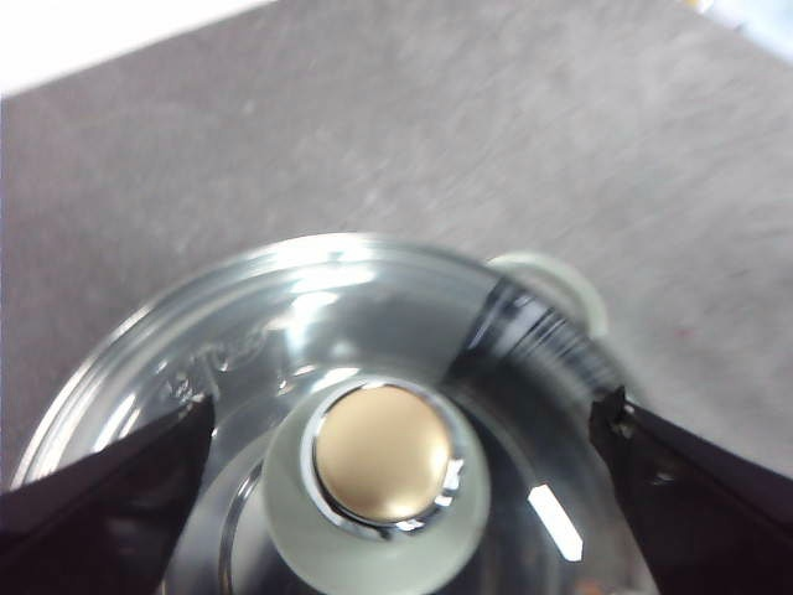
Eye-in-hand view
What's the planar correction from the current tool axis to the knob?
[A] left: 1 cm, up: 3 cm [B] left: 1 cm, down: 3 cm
B
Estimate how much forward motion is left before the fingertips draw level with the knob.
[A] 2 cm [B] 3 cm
A
